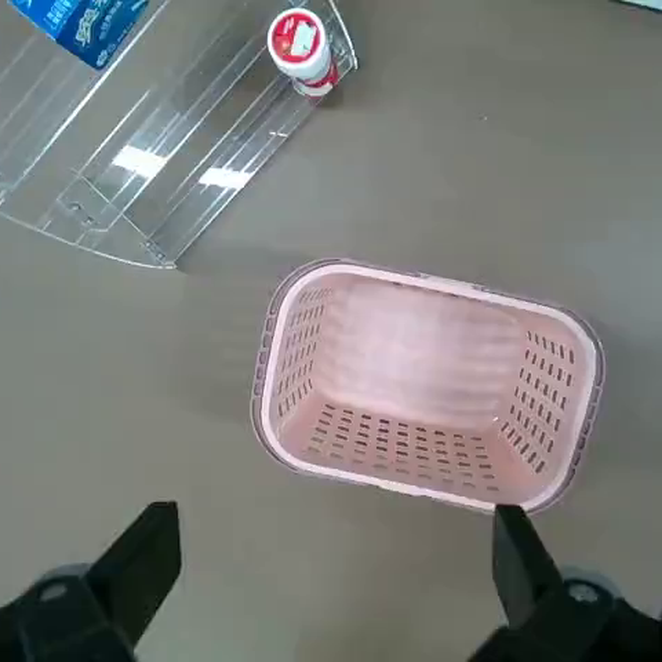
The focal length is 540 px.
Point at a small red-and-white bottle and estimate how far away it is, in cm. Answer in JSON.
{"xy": [295, 48], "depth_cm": 48.4}
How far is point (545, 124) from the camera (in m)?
0.599
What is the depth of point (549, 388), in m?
0.538
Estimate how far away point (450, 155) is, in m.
0.608
